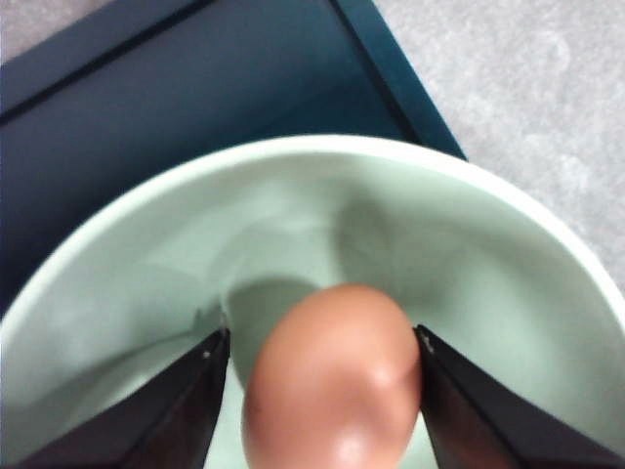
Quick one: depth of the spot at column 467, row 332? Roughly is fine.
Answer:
Around 123 millimetres
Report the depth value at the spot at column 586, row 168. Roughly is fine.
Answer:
Around 150 millimetres
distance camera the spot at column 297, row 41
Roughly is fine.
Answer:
Around 136 millimetres
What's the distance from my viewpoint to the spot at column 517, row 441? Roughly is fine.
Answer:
Around 73 millimetres
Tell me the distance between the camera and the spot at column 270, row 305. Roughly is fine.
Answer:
Around 135 millimetres
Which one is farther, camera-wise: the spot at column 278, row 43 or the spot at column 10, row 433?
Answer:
The spot at column 278, row 43
